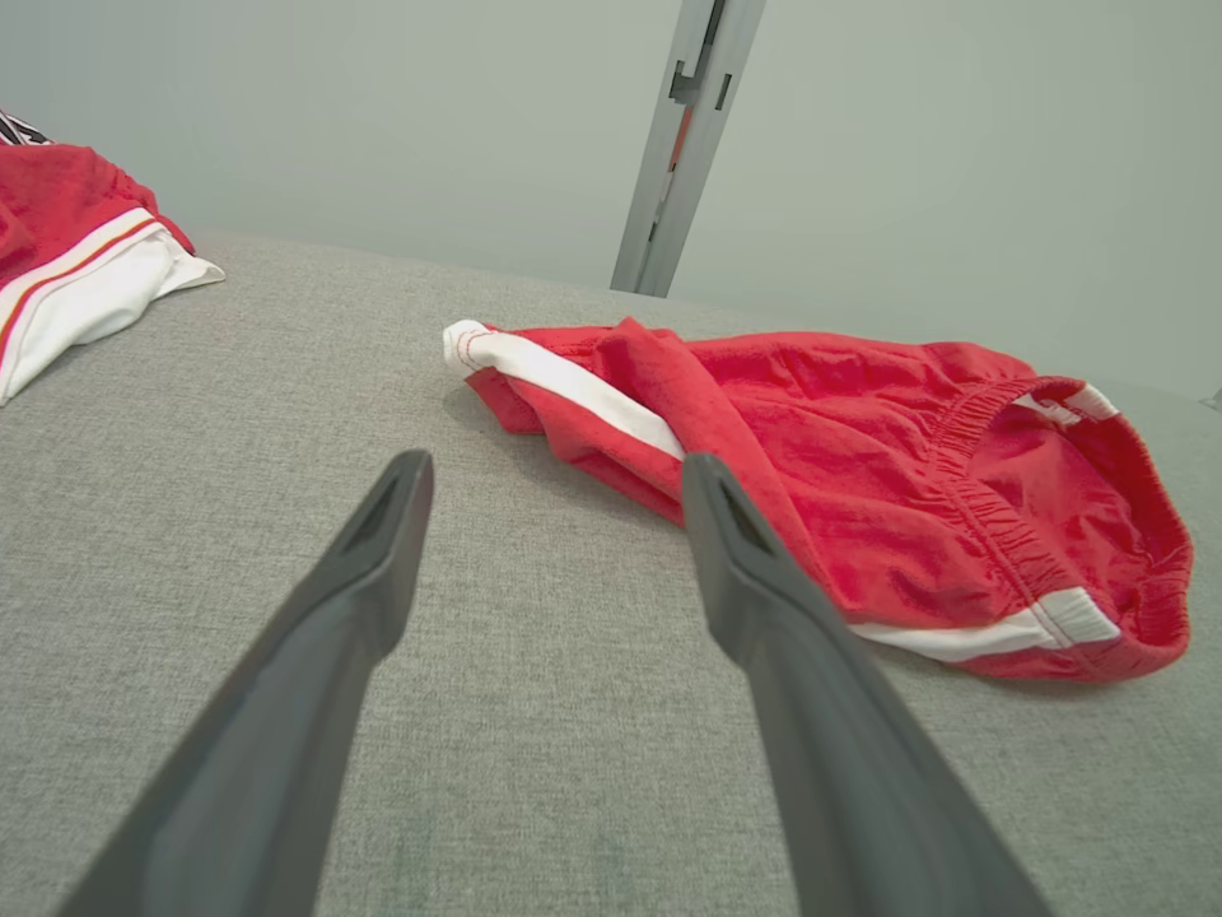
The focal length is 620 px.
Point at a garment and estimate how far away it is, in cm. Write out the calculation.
Location: (843, 470)
Opposite edges: (445, 334), (1190, 579)
Apparent size = √((1190 - 445)² + (579 - 334)²) = 784 px
Actual size ≈ 32.1 cm
Depth = focal length × actual size / apparent size = 620 × 32.1 / 784 = 25.4 cm
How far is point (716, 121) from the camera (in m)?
0.66
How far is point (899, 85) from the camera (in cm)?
65.0
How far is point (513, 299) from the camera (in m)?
0.40
